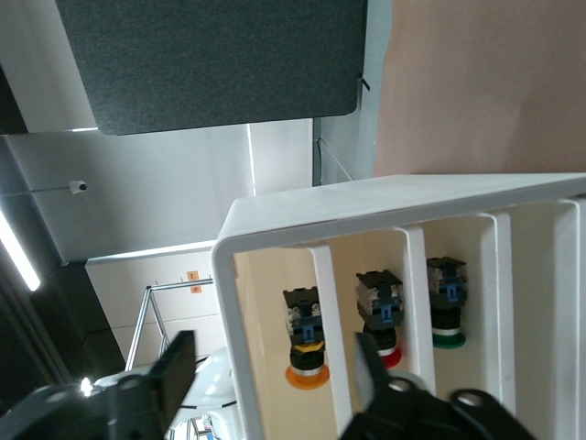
Find which of the button at (306, 370) and the spot at pixel (420, 59) lies farther from the camera. The spot at pixel (420, 59)
Find which of the spot at pixel (207, 92) and the spot at pixel (381, 331) lies farther from the camera. The spot at pixel (207, 92)
Find which of the spot at pixel (506, 107) and the spot at pixel (385, 292) lies farther from the camera. The spot at pixel (506, 107)
In this picture, how far from the camera is the spot at pixel (472, 244)? ~291 millimetres
Calculate the distance from the spot at pixel (381, 331) to the button at (306, 370). ~71 millimetres
From this vantage point, how far off is the spot at pixel (508, 300)? ~262 millimetres
